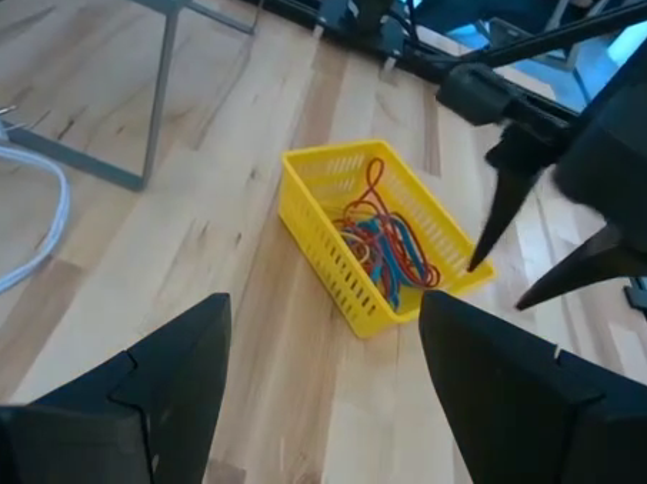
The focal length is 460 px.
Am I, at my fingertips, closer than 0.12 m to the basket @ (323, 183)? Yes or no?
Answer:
no
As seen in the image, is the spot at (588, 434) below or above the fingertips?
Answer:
below
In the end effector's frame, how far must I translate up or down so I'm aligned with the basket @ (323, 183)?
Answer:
down by 0.040 m
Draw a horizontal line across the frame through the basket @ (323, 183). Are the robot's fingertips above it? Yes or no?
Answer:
no
